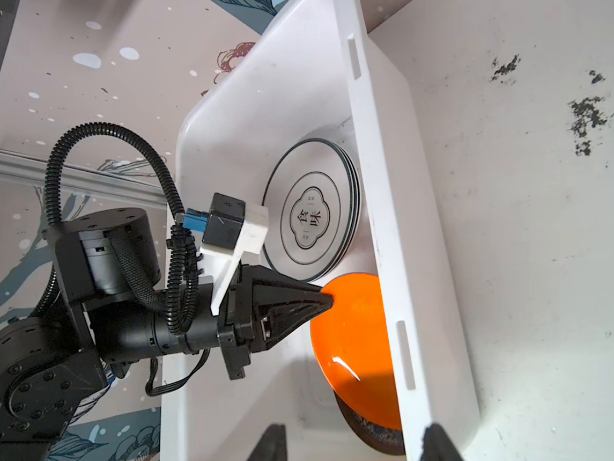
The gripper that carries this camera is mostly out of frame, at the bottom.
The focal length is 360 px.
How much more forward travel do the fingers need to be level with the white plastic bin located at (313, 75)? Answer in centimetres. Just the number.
39.2
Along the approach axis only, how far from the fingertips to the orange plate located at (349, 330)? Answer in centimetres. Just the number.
22.7
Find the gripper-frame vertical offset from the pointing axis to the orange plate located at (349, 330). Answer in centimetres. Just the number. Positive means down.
16.0
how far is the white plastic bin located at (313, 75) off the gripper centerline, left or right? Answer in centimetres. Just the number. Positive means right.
-4.1
